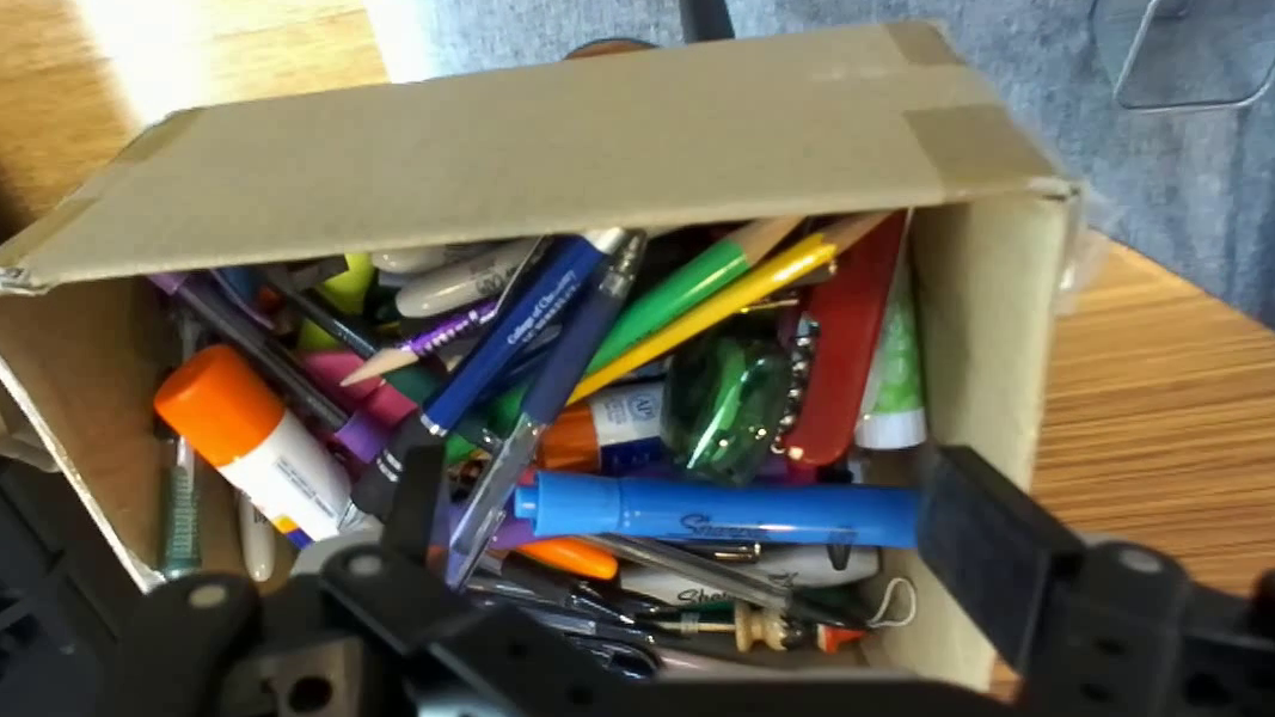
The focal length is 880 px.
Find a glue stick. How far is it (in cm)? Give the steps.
Location: (221, 409)
Edge pixels: (229, 480), (294, 415)
Size in pixels = √((294 − 229)² + (480 − 415)²) = 92 px
Actual size ≈ 2.6 cm
Depth = focal length × actual size / size in pixels = 880 × 2.6 / 92 = 24.9 cm
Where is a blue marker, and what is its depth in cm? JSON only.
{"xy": [577, 504], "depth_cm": 23.4}
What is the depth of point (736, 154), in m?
0.176
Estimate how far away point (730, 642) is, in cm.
31.1
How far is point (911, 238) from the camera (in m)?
0.238
